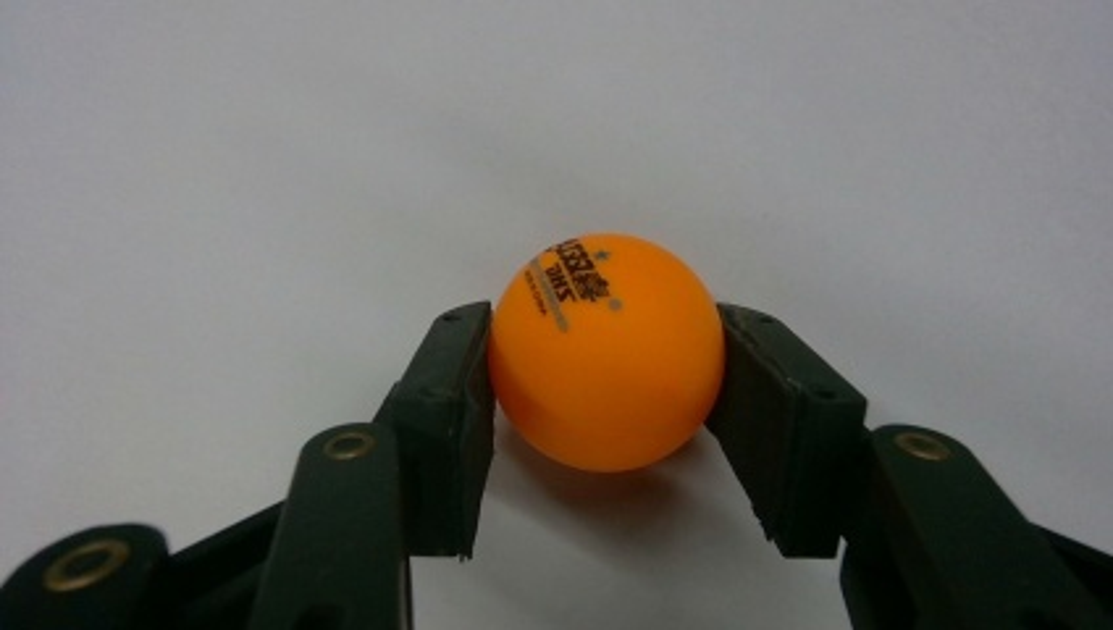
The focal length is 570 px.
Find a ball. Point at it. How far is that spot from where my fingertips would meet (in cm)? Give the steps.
Where the fingertips would meet: at (600, 347), depth: about 11.2 cm
Ball: at (607, 347), depth: about 7.0 cm
Forward = object depth - fingertip depth = 7.0 - 11.2 = -4.2 cm
Right of the fingertips: about -0.2 cm
Down from the fingertips: about -0.2 cm
Straight-line distance = sqrt(forward^2 + right^2 + down^2) = sqrt((-4.2)^2 + (-0.2)^2 + (-0.2)^2) = 4.2 cm
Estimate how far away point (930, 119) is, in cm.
15.0
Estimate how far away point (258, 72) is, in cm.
14.5
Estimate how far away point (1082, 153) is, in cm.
14.9
